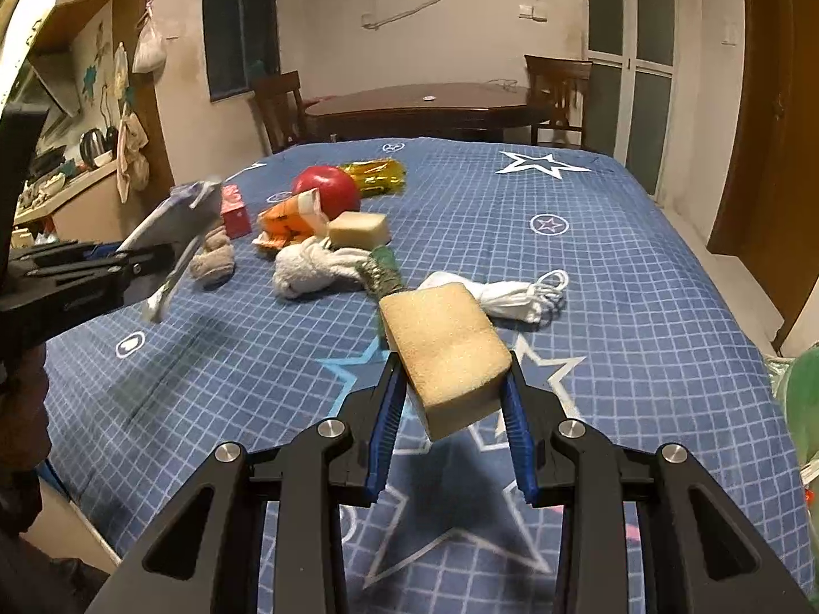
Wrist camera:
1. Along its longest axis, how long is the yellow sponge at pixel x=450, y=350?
0.05 metres
